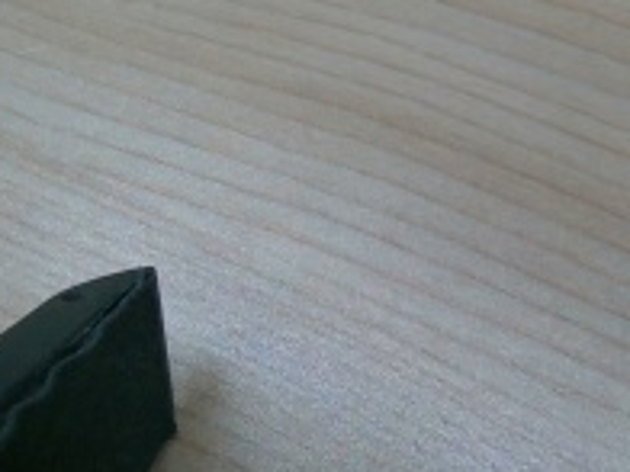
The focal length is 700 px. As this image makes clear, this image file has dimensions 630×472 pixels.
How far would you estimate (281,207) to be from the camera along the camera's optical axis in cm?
11.5

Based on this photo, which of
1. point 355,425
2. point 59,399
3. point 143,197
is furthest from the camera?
point 143,197

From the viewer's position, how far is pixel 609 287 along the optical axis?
9.9 cm

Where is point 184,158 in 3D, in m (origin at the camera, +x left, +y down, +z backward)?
(0.021, -0.013, -0.122)

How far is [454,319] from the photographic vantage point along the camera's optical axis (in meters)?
0.101

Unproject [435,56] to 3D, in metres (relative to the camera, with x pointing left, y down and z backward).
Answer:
(-0.022, -0.033, -0.125)

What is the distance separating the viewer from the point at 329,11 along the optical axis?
13.4cm

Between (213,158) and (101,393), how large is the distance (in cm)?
5.7

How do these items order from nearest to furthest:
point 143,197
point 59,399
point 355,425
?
1. point 59,399
2. point 355,425
3. point 143,197

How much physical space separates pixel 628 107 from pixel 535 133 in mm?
17

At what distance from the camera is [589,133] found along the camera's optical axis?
112 millimetres

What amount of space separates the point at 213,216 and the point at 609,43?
0.250ft

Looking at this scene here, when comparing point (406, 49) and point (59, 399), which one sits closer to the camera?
point (59, 399)

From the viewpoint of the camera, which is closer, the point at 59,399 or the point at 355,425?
the point at 59,399

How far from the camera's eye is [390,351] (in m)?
0.100

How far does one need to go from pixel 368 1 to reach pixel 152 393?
0.086 metres

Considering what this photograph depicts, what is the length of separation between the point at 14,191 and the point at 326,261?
54 millimetres

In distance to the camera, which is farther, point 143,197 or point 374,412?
point 143,197

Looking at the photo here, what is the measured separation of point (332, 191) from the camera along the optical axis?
4.51 inches

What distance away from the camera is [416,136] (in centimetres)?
11.7

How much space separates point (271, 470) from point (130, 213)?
4.8 cm

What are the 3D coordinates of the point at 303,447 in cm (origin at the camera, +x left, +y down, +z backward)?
(0.1, 2.9, -9.6)

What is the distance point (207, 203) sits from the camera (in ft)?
0.385
